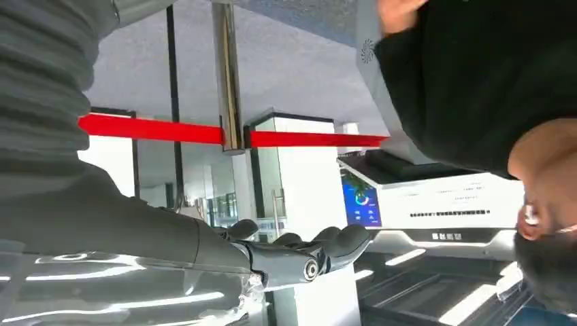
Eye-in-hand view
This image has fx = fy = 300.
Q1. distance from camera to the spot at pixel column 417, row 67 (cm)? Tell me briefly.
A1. Close to 66.8 centimeters.

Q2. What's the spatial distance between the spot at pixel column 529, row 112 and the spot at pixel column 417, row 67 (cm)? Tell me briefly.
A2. Around 24.3 centimeters.

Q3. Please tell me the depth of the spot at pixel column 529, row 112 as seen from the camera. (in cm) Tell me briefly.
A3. Looks like 50.6 centimeters.

